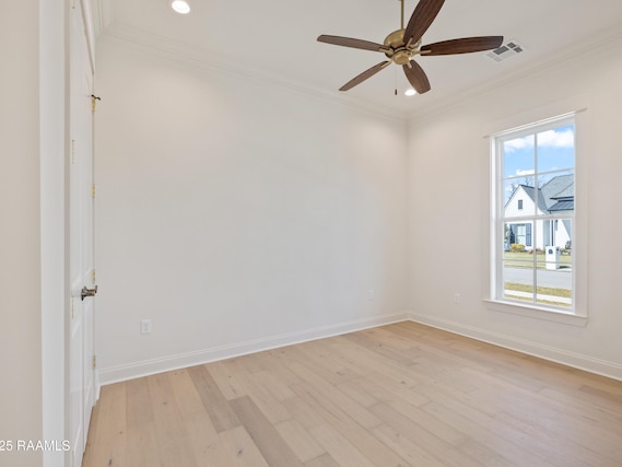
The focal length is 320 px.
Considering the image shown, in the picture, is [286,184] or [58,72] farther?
[286,184]

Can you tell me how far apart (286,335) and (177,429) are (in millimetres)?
1621

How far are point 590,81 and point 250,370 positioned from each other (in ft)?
13.3

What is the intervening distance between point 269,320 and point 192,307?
2.69 feet

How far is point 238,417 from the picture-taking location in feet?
7.13

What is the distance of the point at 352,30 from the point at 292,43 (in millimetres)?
573

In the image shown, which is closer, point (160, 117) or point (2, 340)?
point (2, 340)

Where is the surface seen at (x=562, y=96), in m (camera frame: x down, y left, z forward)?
(-1.32, -2.42, 2.96)

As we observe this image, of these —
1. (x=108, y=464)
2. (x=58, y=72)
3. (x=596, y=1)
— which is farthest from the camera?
(x=596, y=1)

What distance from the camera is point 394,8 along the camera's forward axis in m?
2.41

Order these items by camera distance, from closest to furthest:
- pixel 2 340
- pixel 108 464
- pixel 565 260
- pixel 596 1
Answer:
1. pixel 2 340
2. pixel 108 464
3. pixel 596 1
4. pixel 565 260

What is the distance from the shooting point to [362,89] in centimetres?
380

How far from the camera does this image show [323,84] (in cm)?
369

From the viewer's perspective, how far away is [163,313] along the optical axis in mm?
2919

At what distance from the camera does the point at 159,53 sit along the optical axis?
290 centimetres

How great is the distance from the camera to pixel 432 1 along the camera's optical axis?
1673 millimetres

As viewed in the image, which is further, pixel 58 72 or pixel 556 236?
pixel 556 236

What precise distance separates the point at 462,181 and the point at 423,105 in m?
1.19

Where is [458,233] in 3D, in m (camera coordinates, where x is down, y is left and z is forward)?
(0.00, -1.86, 3.92)

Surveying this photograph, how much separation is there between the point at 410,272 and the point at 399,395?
2369 millimetres

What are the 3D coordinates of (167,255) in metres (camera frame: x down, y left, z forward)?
(0.20, 1.30, 2.94)

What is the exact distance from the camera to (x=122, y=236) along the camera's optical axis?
2.75 meters

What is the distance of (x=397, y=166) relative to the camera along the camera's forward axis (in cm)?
453
